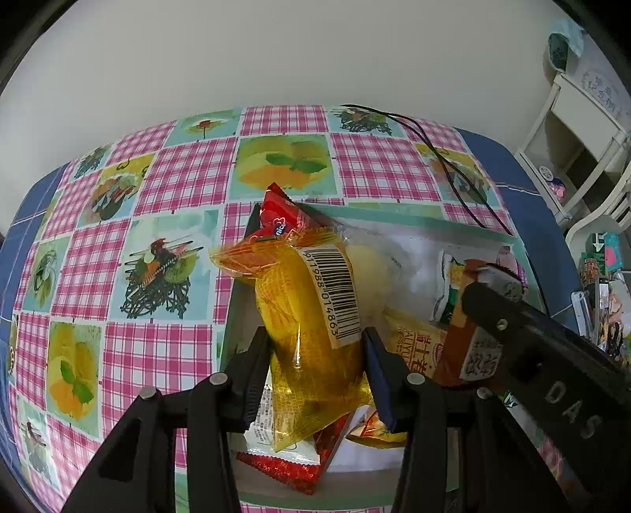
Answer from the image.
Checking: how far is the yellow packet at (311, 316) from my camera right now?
Estimated at 9.3 cm.
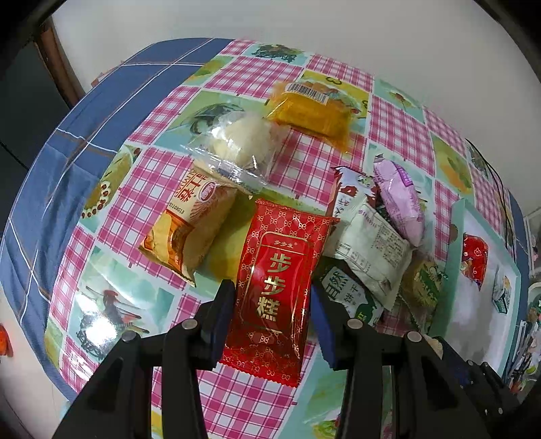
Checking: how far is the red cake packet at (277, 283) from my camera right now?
Estimated at 11.4 cm.
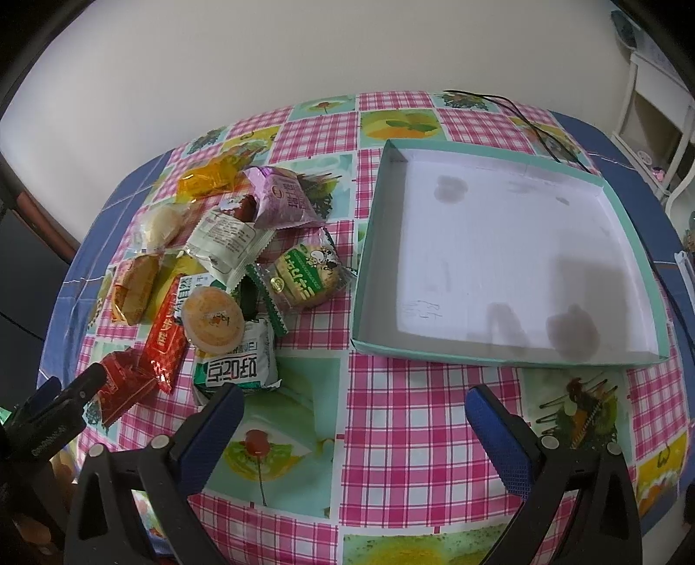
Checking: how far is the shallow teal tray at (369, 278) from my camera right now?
Estimated at 20.2 cm.
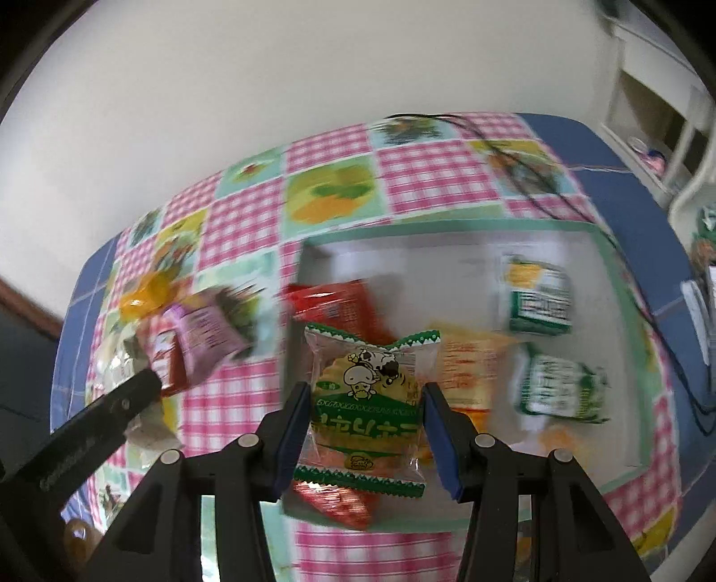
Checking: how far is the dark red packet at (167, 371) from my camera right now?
Estimated at 22.2 cm.
